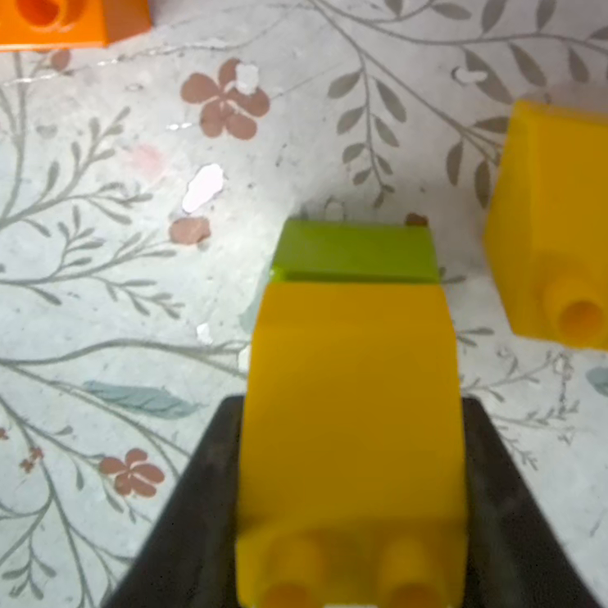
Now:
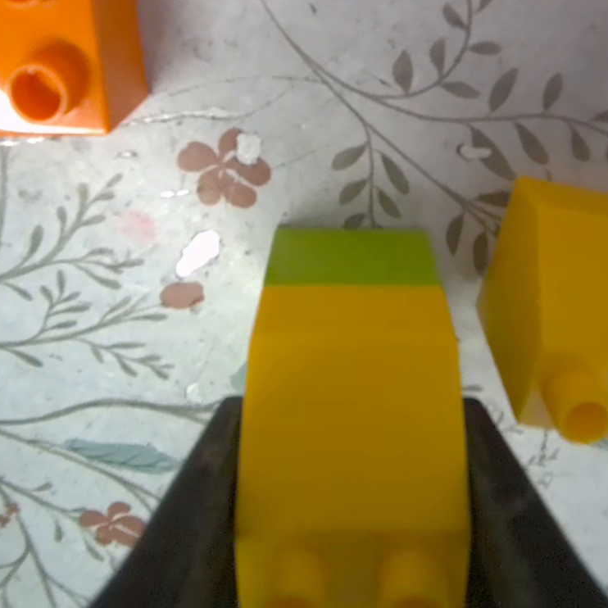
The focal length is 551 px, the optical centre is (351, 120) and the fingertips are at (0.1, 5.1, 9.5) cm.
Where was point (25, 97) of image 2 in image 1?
[28, 4]
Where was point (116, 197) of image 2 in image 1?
[125, 131]
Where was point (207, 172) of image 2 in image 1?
[209, 104]
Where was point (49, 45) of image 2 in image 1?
out of view
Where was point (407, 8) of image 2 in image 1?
out of view
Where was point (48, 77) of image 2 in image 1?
out of view
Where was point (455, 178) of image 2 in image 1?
[451, 103]
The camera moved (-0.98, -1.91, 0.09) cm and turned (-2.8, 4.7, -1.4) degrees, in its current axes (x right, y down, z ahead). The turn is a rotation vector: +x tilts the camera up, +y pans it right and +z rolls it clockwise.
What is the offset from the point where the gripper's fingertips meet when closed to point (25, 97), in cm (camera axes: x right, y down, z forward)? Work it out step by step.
In image 1: (28, 4)
Lens distortion: small
With the camera's turn undone = (28, 4) rotated by (2.8, -4.7, 1.4) degrees = (-37, -41)
Disparity in y = -41 - 97 = -138 px
Pixels from centre = -41 - 120 = -161 px
Depth = (focal length · move down - pixels from centre · move ahead) / disparity = (551 · (-1.91) - (-161) · 0.09) / (-138) = (-1052.41 - (-14.49)) / (-138) = -1037.92 / (-138) = 7.5 cm
Right of the camera = (x - centre x) · depth / focal length = (25 - 351) · 7.5 / 551 = -4.4 cm
Down from the camera = (y - centre y) · depth / focal length = (97 - 120) · 7.5 / 551 = -0.3 cm
From the fingertips = (right, down, depth) - fingertips = (-4.4, -0.3, 7.5) - (0.1, 5.1, 9.5) = (-4.5, -5.4, -2.0) cm
Between the fingers? no
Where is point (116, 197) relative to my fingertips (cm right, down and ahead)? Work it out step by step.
In image 1: (125, 131)
Lens distortion: small
With the camera's turn undone = (125, 131) rotated by (2.8, -4.7, 1.4) degrees = (70, 98)
Disparity in y = 98 - 197 = -99 px
Pixels from centre = 98 - 120 = -22 px
Depth = (focal length · move down - pixels from centre · move ahead) / disparity = (551 · (-1.91) - (-22) · 0.09) / (-99) = (-1052.41 - (-1.98)) / (-99) = -1050.43 / (-99) = 10.6 cm
Right of the camera = (x - centre x) · depth / focal length = (116 - 351) · 10.6 / 551 = -4.5 cm
Down from the camera = (y - centre y) · depth / focal length = (197 - 120) · 10.6 / 551 = 1.5 cm
From the fingertips = (right, down, depth) - fingertips = (-4.5, 1.5, 10.6) - (0.1, 5.1, 9.5) = (-4.6, -3.6, 1.1) cm
Between the fingers? no
